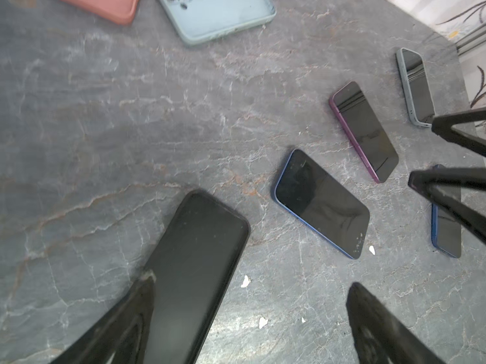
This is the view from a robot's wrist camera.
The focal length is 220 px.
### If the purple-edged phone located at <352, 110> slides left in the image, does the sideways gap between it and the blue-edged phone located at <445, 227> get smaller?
No

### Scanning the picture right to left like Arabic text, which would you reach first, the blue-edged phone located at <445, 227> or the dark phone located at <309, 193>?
The blue-edged phone

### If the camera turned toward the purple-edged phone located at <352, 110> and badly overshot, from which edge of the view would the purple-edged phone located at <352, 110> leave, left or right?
Left

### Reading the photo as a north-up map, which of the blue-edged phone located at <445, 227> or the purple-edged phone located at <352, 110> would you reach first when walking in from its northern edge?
The purple-edged phone

